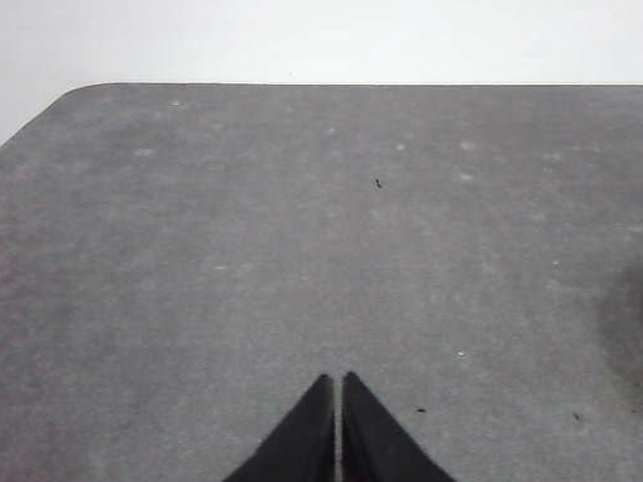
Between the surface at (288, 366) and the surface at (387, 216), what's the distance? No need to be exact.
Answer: The surface at (288, 366) and the surface at (387, 216) are 17cm apart.
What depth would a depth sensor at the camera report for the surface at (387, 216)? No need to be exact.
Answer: Along the camera's viewing axis, the surface at (387, 216) is 43cm out.
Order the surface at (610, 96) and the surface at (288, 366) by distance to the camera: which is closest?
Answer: For the surface at (610, 96) versus the surface at (288, 366), closer to the camera is the surface at (288, 366).
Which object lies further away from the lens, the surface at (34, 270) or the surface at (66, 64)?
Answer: Comparing the surface at (34, 270) with the surface at (66, 64), the object at greater depth is the surface at (66, 64).
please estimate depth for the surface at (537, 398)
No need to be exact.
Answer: The surface at (537, 398) lies at roughly 27cm from the camera.
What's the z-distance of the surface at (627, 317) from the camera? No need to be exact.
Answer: Measured from the camera, the surface at (627, 317) is 33cm away.
